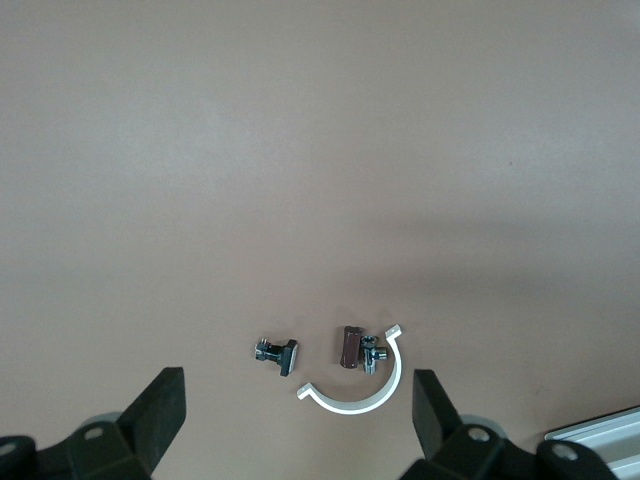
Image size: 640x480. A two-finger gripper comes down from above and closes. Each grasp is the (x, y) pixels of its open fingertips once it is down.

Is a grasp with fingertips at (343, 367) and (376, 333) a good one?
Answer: Yes

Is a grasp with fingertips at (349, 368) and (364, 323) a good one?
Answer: Yes

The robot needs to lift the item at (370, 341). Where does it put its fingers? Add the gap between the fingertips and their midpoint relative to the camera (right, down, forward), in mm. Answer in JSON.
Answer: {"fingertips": [[348, 370], [366, 323]], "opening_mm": 85, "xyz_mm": [56, 166, 626]}

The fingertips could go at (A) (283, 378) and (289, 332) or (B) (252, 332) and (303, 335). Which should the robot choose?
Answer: A

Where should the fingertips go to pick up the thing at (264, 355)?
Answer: [[279, 378], [284, 332]]

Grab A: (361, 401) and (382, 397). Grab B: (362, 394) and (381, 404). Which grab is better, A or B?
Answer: B

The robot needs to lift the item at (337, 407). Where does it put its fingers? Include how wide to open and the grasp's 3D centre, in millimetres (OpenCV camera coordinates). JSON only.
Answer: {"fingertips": [[364, 389], [382, 407]], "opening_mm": 45, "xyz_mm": [83, 257, 642]}

